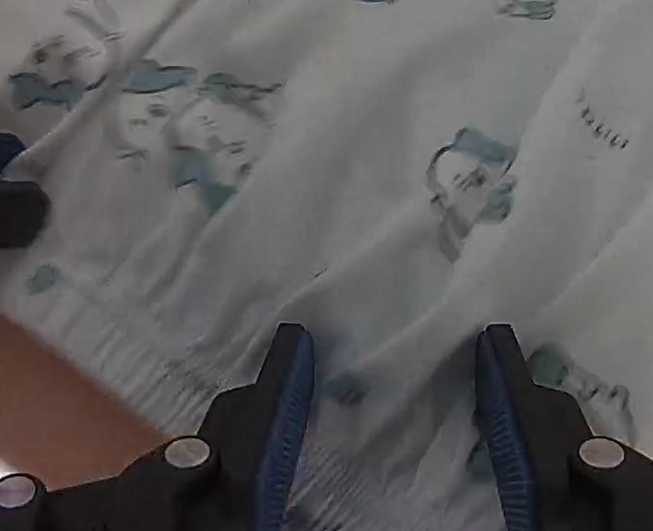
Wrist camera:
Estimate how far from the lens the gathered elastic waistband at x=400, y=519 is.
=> 13.1 cm
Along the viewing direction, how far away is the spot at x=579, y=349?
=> 13.6 cm
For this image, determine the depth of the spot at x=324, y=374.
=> 14.4 cm
